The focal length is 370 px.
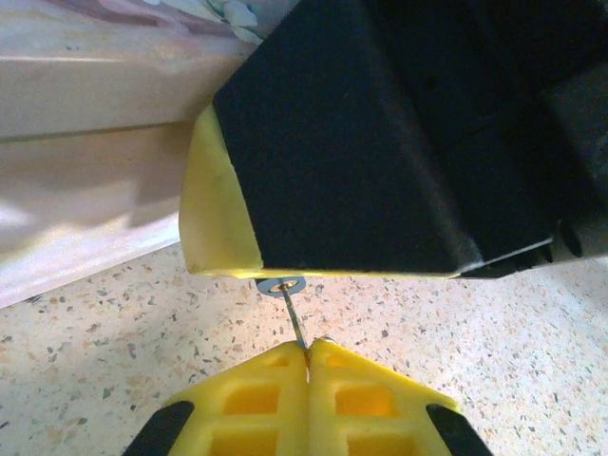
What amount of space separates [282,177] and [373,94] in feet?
0.07

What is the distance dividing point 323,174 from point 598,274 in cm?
35.9

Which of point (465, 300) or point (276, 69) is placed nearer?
point (276, 69)

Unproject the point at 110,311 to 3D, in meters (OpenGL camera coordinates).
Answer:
(-0.064, -0.028, -0.122)

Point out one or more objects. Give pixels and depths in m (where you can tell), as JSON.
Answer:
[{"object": "speckled tabletop", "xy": [115, 361], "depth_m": 0.114}, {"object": "key", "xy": [294, 318]}]

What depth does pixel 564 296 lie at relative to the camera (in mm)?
266

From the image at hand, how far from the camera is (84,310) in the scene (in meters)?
0.12

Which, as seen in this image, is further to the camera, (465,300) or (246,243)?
(465,300)

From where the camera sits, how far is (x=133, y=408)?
0.357 ft

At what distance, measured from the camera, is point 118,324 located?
12.0 centimetres

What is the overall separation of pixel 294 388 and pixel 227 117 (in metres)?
0.05

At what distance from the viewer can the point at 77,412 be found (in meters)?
0.10

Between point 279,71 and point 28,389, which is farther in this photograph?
point 28,389

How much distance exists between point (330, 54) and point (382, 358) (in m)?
0.14

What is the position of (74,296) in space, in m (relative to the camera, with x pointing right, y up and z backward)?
(-0.075, -0.023, -0.119)

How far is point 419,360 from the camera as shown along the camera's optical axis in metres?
0.17

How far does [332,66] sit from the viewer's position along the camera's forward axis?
60mm

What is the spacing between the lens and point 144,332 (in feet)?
0.40
